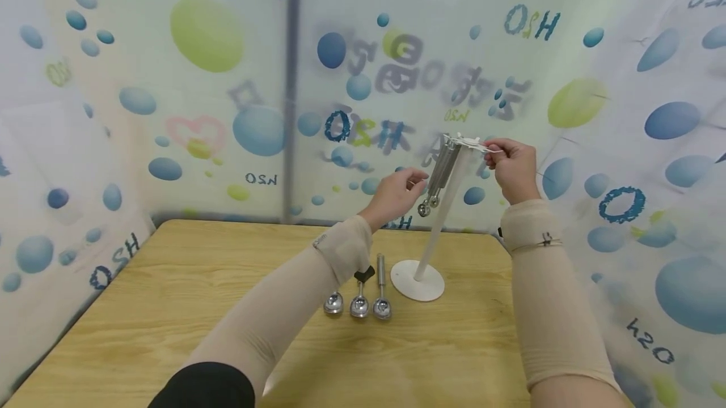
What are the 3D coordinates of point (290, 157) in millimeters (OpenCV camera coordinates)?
(-194, -125, 667)

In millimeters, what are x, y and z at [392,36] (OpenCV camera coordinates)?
(49, -394, 570)

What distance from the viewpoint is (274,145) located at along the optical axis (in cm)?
64.3

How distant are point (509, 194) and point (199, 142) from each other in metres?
0.67

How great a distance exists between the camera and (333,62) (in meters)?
0.56

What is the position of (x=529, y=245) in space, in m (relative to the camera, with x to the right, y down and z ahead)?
(0.228, 0.067, 0.384)

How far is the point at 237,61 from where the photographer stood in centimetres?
53.7

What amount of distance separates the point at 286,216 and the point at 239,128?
285 mm

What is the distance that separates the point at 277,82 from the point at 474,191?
626mm

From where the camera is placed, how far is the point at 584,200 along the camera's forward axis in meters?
0.61

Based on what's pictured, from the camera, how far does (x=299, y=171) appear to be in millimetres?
700

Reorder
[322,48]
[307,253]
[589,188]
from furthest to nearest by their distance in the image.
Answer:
[589,188], [322,48], [307,253]

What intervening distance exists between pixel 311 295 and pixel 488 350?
16.52 inches

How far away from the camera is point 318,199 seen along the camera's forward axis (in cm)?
76.8

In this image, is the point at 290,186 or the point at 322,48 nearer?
the point at 322,48

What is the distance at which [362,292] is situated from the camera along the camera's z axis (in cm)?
60.3

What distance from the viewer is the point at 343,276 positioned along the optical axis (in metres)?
0.37

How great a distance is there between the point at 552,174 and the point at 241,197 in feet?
2.75

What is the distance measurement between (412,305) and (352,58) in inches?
24.54

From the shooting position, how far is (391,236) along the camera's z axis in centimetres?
79.9

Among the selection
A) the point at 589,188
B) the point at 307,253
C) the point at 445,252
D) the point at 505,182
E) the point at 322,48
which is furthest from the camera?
the point at 445,252

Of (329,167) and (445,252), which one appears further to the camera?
(445,252)

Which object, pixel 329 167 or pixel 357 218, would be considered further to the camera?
pixel 329 167
